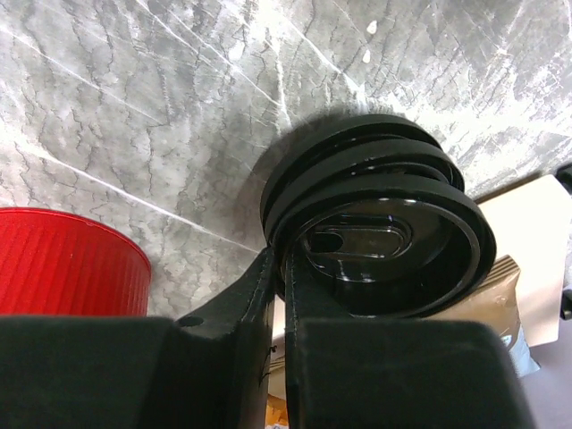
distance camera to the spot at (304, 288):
3.9 in
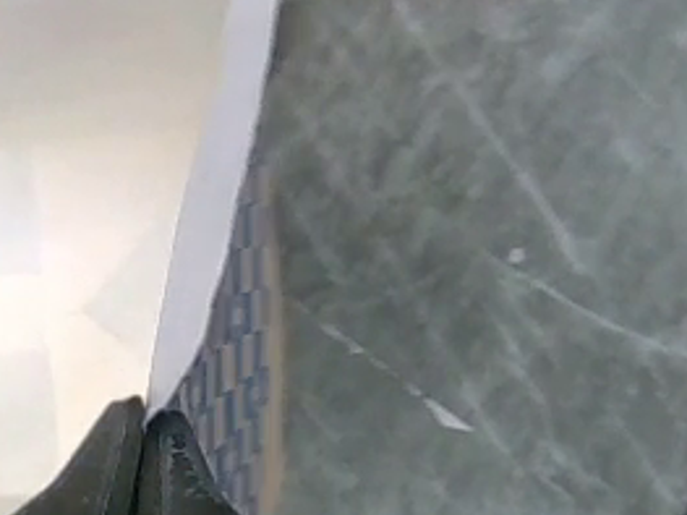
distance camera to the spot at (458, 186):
21.0 in
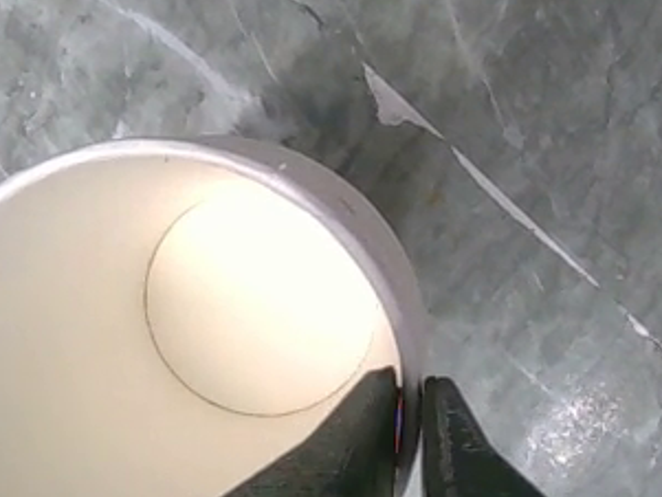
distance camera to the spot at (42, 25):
10.9 in
